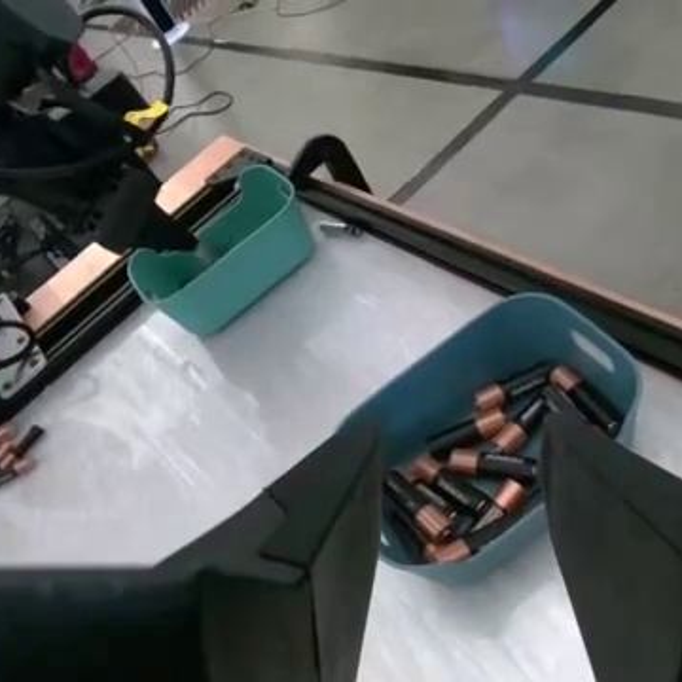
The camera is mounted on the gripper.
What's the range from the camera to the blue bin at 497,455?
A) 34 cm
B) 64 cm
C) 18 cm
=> A) 34 cm
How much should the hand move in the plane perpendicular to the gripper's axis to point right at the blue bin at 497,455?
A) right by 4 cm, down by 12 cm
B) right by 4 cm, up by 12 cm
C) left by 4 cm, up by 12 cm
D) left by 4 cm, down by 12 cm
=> A) right by 4 cm, down by 12 cm
